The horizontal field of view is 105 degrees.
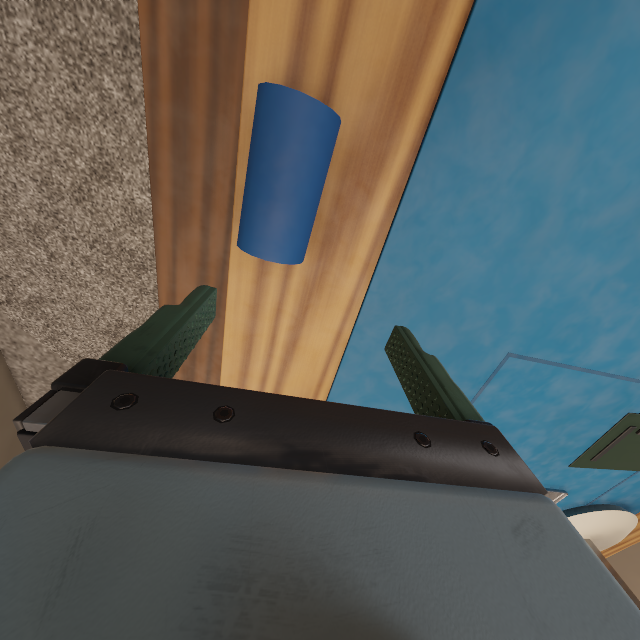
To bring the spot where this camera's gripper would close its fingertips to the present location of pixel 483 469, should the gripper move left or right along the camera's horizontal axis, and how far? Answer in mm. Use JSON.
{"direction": "right", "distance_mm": 48}

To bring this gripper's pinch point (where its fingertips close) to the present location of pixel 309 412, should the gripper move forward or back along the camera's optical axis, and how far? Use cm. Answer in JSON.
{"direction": "back", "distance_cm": 9.1}

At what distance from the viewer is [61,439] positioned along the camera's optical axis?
0.043m

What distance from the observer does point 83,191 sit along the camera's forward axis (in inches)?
35.36

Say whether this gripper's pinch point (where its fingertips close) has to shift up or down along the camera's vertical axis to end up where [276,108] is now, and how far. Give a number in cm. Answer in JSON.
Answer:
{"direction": "up", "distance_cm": 17.3}

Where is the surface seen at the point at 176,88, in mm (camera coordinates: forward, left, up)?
(318, 189, 305)

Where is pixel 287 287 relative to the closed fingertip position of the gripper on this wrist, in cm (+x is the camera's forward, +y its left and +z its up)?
(20.1, 4.0, 4.8)

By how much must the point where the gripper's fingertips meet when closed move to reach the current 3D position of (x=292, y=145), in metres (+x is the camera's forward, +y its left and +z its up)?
(0.055, 0.016, 0.150)

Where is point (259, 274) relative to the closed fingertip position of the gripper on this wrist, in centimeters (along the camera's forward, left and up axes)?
(19.0, 7.8, 6.5)

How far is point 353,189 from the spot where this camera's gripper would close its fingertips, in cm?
22.1

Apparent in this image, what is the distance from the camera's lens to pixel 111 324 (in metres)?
1.170

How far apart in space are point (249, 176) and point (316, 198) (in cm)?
6.7

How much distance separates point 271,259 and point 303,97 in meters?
0.135

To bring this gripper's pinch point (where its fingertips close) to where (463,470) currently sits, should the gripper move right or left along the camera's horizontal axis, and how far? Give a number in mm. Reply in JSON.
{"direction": "right", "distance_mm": 42}

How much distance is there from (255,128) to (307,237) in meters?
0.104

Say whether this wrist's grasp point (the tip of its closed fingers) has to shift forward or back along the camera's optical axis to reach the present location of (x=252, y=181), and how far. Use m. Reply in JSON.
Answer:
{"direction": "forward", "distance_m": 0.075}

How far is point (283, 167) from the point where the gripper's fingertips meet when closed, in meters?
0.151

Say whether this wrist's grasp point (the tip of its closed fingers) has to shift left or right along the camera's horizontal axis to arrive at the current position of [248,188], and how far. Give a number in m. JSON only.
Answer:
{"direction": "left", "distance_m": 0.062}

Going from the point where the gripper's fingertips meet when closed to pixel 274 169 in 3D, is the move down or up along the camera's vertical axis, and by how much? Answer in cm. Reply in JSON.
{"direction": "up", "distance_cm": 13.5}

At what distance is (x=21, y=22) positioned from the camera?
0.691m
